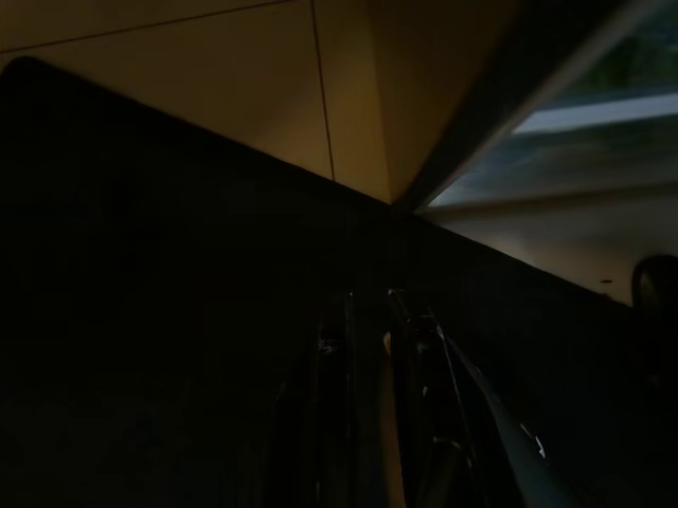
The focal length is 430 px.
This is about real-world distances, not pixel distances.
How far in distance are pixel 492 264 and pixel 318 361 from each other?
0.536 metres

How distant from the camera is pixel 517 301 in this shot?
0.565 meters

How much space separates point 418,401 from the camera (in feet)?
0.232

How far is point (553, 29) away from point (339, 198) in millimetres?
455

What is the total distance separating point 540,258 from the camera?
57.5 centimetres

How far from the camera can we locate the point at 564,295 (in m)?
0.565

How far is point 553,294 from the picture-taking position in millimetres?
565

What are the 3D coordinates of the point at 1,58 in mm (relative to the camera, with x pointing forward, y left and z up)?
(630, 507, 299)

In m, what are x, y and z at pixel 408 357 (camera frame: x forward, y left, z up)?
(0.079, -0.013, -0.019)

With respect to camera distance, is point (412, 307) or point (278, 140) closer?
point (412, 307)

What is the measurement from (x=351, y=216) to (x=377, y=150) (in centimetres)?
10.0

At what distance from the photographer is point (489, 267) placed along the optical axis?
57.0 centimetres

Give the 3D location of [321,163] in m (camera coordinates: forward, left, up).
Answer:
(0.595, 0.024, 0.131)

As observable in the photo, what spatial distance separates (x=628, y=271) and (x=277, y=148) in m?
0.513

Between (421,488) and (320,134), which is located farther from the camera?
(320,134)

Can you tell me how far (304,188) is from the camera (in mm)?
588

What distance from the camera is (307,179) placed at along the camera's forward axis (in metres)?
0.588

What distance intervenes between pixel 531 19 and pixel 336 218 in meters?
0.451

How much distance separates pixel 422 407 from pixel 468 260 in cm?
52.7

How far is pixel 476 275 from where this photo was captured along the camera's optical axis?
56.9cm
